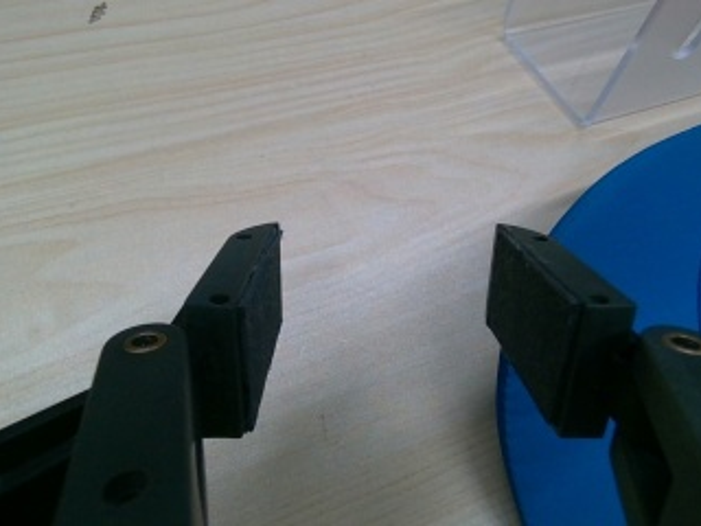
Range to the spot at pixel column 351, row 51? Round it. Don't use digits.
Twenty-one centimetres
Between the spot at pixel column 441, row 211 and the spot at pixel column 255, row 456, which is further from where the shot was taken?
The spot at pixel column 441, row 211
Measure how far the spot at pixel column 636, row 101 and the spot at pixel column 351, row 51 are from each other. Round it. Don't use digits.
Twelve centimetres
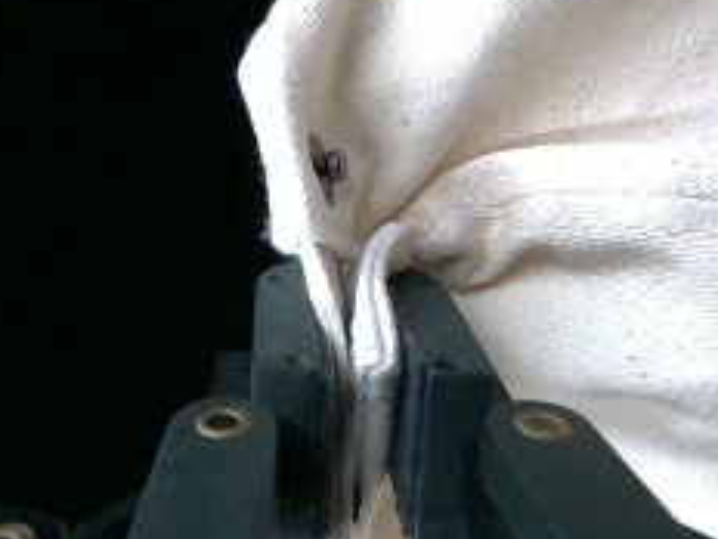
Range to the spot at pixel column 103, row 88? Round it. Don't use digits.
One hundred fourteen centimetres
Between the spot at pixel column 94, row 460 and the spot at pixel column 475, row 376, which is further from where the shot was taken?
The spot at pixel column 94, row 460
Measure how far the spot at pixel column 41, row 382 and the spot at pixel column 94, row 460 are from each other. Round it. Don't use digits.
Eighteen centimetres
